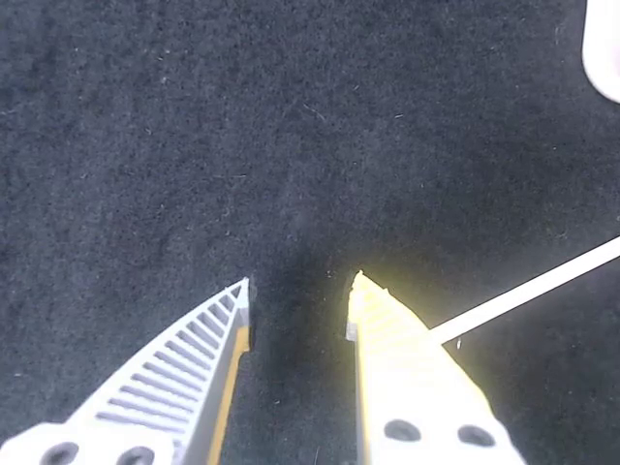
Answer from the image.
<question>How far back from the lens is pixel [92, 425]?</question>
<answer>I'd estimate 80 mm.</answer>
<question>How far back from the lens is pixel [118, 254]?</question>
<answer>I'd estimate 146 mm.</answer>
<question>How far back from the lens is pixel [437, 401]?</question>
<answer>I'd estimate 81 mm.</answer>
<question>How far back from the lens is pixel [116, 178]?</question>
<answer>I'd estimate 148 mm.</answer>
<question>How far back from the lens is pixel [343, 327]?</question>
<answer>I'd estimate 151 mm.</answer>
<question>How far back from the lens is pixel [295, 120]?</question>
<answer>I'd estimate 154 mm.</answer>
